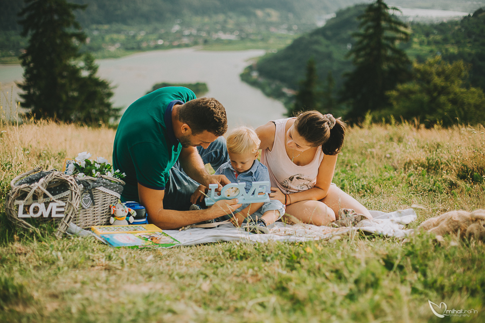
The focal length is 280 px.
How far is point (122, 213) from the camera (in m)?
2.727
